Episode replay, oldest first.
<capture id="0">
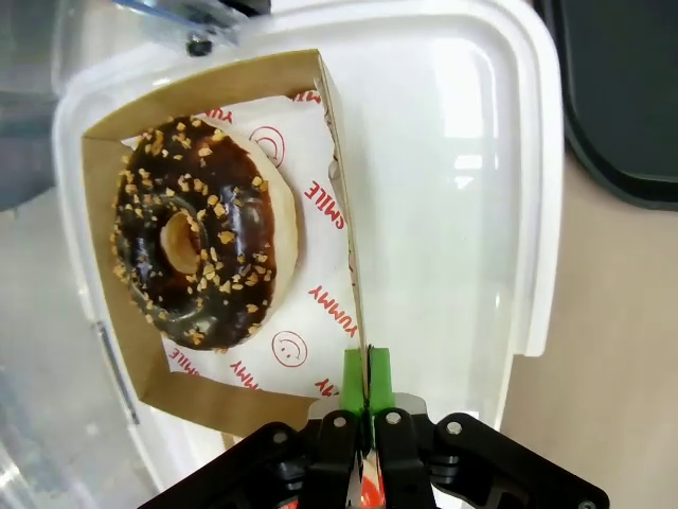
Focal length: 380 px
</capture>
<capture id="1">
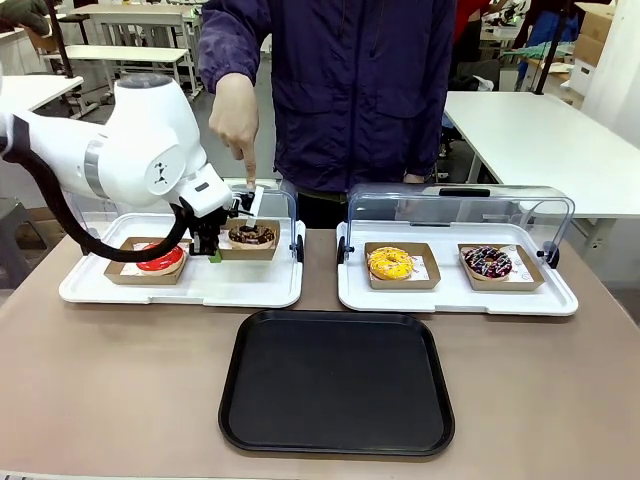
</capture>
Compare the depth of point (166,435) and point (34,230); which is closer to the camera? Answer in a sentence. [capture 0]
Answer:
Comparing point (166,435) with point (34,230), the nearer to the camera is point (34,230).
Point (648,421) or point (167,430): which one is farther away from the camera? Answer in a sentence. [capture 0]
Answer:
Between point (648,421) and point (167,430), the more distant from the lens is point (167,430).
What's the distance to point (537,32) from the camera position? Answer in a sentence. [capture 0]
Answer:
Point (537,32) lies at roughly 13.0 cm from the camera.
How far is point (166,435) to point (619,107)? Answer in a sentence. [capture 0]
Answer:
The 3D distance between point (166,435) and point (619,107) comes to 40.5 cm.
